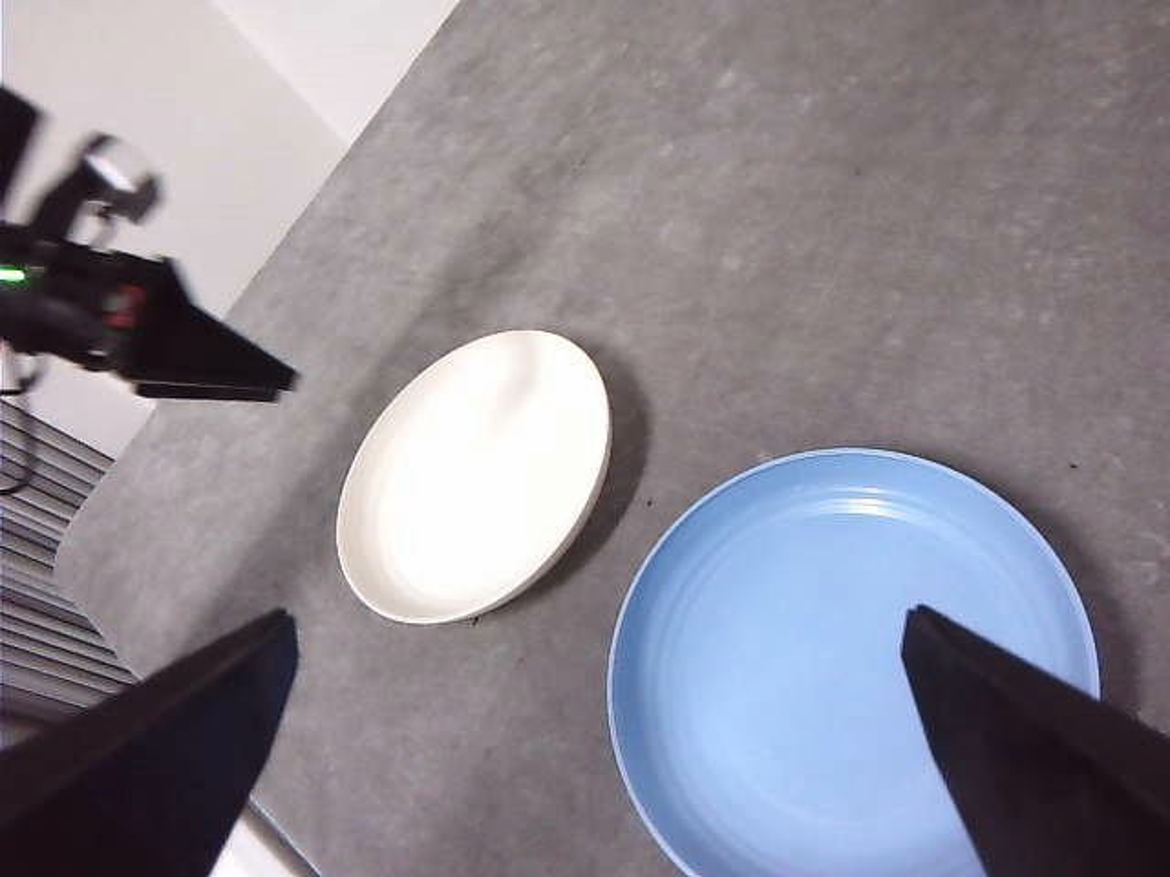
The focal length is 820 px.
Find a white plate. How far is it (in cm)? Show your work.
Location: (478, 475)
Edges: (368, 607), (582, 351)
Size in the image = √((582 − 368)² + (607 − 351)²) = 334 px
Real size ≈ 19.7 cm
Depth = focal length × real size ÷ size in the image = 820 × 19.7 ÷ 334 = 48.4 cm
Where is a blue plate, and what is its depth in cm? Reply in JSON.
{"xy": [850, 667], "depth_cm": 35.6}
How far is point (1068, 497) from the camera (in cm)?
35.4
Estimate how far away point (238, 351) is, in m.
0.416
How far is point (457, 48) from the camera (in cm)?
86.3
